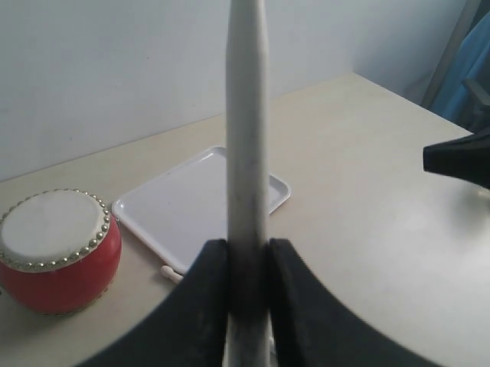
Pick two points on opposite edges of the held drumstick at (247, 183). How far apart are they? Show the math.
True span ≈ 1.2 cm
Edges: (226, 183), (267, 183)
Apparent span = 267 − 226 = 41 px
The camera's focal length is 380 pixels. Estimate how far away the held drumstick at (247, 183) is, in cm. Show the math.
Depth = focal length × true span / apparent span = 380 × 1.2 / 41 = 11.1 cm
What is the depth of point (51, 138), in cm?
63.9
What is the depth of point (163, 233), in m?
0.57
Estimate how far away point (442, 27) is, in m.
1.27
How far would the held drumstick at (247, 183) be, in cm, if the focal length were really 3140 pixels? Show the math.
Depth = focal length × true span / apparent span = 3140 × 1.2 / 41 = 91.9 cm
